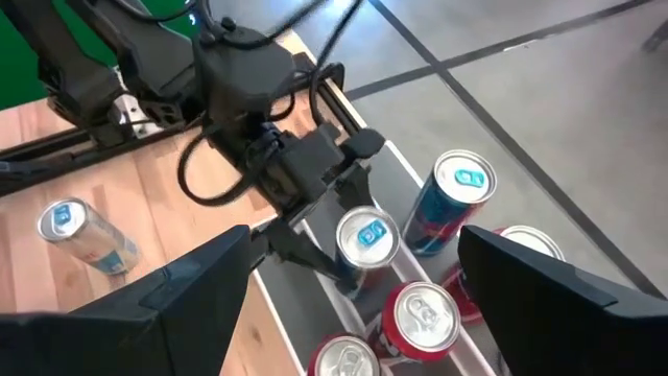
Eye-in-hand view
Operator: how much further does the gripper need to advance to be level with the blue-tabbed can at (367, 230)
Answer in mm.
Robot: Still 153 mm.
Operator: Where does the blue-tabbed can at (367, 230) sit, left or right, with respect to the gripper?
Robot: The blue-tabbed can at (367, 230)? right.
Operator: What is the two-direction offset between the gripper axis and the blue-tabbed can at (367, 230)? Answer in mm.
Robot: It's 18 mm to the right and 76 mm down.
